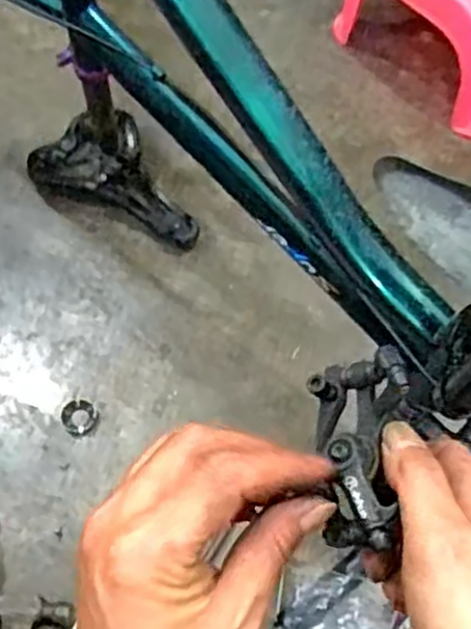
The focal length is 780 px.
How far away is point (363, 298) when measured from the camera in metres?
0.662

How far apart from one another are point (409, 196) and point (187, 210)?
1.626 ft

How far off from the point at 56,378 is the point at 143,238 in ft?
0.703

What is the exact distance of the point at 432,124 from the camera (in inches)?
42.34

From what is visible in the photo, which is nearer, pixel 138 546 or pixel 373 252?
pixel 138 546

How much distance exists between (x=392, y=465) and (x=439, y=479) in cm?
2.2

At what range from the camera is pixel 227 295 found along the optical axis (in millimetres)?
965

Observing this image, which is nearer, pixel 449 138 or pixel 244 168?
pixel 244 168

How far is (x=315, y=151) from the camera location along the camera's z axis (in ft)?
2.074

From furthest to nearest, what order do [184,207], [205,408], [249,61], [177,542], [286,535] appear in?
[184,207] → [205,408] → [249,61] → [286,535] → [177,542]

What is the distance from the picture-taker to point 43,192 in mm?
1035

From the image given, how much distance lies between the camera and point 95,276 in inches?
38.65

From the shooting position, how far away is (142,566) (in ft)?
0.929

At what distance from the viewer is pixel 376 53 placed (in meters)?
1.127

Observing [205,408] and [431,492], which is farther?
[205,408]

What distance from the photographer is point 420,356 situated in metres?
0.669

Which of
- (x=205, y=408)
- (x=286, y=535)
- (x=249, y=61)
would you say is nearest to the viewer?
(x=286, y=535)

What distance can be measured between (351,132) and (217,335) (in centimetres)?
34.5

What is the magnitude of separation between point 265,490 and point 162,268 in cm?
69.9

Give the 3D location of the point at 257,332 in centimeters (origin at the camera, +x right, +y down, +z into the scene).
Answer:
(2.7, 2.2, 93.2)

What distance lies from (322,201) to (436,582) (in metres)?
0.397

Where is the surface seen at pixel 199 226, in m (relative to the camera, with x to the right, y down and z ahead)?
(-0.045, -0.109, 1.001)

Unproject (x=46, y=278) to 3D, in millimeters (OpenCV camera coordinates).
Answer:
(-232, -43, 981)
